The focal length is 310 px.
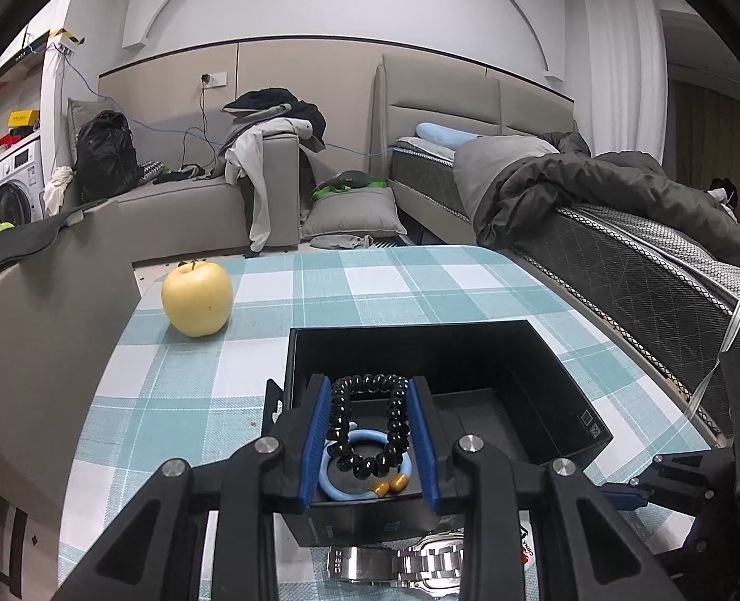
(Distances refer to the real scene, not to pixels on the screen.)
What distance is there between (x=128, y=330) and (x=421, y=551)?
35.5 cm

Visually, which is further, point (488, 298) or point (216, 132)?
point (216, 132)

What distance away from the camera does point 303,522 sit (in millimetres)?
106

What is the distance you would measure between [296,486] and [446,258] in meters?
0.465

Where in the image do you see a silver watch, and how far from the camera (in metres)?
[418, 570], 0.113 metres

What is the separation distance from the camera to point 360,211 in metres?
1.404

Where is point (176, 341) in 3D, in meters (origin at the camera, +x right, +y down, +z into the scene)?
(-0.198, 0.041, 0.274)

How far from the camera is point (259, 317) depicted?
0.322 metres

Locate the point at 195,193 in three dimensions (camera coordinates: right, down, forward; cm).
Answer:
(-68.5, -43.0, 104.4)

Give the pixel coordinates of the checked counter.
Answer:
(392, 289)

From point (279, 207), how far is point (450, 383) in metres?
1.163

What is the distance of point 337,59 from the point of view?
4.872 ft

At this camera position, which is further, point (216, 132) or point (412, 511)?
point (216, 132)

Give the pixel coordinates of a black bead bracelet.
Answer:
(371, 428)

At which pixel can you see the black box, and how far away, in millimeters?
[544,370], 187 millimeters

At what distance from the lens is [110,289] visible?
301 millimetres

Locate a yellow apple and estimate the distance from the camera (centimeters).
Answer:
(197,299), 25.1 centimeters

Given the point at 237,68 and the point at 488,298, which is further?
the point at 237,68

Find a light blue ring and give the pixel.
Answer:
(339, 489)

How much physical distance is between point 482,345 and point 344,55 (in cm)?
200.4

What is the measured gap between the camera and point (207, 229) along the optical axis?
113.8cm

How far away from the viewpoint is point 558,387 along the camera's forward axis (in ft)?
0.561

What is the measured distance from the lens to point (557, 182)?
2.010ft
